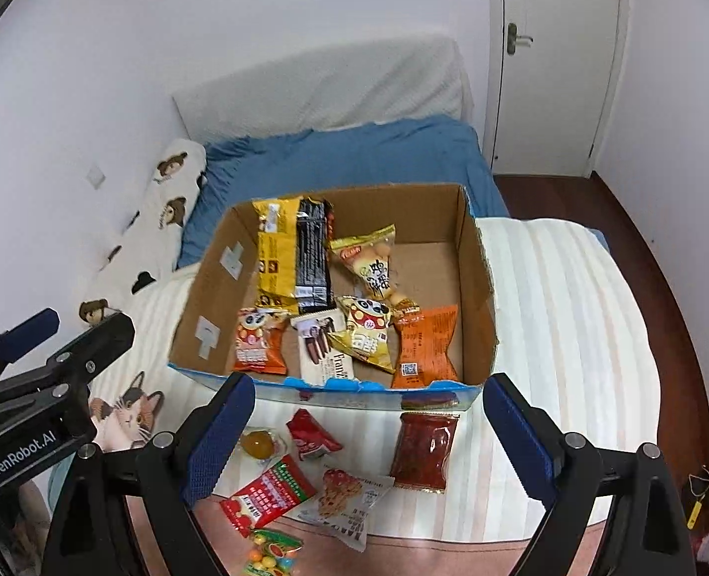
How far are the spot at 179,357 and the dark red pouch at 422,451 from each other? 0.273 metres
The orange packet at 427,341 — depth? 0.309 metres
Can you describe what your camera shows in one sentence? Two black gripper arms reach toward an open cardboard box of packaged snacks on a bed, with more snack packets lying in front of the box and a white door in the background.
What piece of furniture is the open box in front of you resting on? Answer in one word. Bed
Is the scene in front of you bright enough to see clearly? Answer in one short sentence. Yes, the room is brightly and evenly lit.
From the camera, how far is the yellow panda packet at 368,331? 0.315 metres
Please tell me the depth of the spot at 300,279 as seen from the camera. 0.376 metres
